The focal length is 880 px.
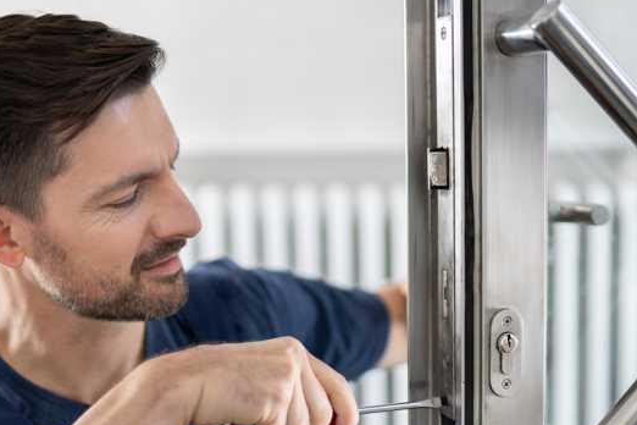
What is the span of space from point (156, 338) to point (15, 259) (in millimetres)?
153

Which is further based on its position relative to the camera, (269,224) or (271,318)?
(269,224)

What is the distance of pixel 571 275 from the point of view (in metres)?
0.77

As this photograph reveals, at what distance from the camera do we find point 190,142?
1.11 m

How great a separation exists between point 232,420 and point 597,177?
0.40 m

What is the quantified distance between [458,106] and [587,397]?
1.17 feet

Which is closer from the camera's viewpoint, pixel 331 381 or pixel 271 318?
pixel 331 381

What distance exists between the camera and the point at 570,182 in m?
0.73

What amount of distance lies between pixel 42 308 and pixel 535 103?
0.38 m

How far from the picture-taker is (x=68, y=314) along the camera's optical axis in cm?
64

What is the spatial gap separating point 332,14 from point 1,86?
0.58 m

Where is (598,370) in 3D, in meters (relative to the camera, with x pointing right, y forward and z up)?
(0.25, 0.79, -0.14)

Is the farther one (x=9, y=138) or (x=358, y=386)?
(x=358, y=386)

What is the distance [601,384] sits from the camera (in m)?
0.79

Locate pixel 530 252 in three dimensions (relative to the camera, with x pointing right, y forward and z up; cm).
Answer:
(14, 57, -3)

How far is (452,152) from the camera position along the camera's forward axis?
56 centimetres

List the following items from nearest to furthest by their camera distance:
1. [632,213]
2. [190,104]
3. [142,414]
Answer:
[142,414] → [632,213] → [190,104]

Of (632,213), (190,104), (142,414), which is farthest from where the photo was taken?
(190,104)

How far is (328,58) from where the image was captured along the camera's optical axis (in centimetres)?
112

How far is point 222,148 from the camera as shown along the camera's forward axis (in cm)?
114

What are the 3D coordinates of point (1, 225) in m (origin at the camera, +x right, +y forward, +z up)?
(-0.21, 0.57, -0.01)

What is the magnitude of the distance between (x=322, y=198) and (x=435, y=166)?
651 millimetres

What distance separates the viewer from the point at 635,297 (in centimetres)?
78
